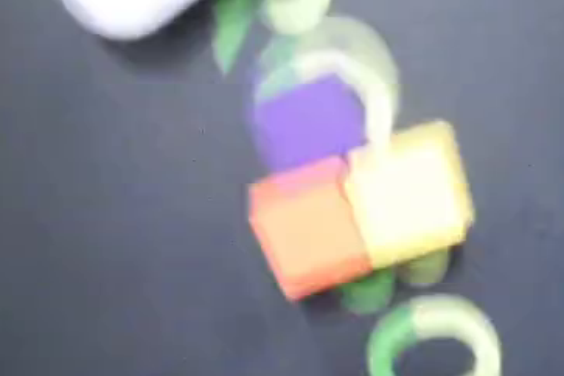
Operator: Sliding the yellow block at (407, 182) straight sideways in the image until it meets the orange block at (303, 224), which direction would it travel: left or right?
Options: left | right
Robot: left
Operator: Copying the photo's arrangement of the yellow block at (407, 182) and the purple block at (309, 123) onto a shelf, which side would the yellow block at (407, 182) occupy, left or right?
Options: left | right
Robot: right
